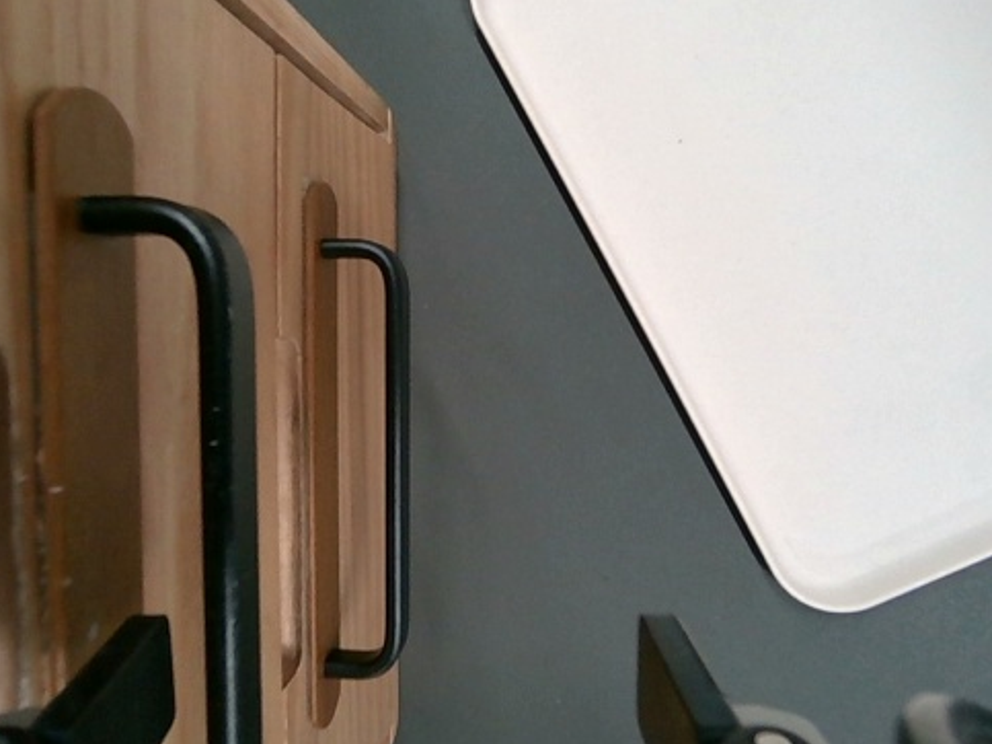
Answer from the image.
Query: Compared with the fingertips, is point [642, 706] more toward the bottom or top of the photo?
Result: Bottom
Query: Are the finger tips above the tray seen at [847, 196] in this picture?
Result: No
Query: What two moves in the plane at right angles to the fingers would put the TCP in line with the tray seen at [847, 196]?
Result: Right: 0.202 meters, then up: 0.102 meters
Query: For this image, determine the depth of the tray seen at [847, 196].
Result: About 0.380 meters
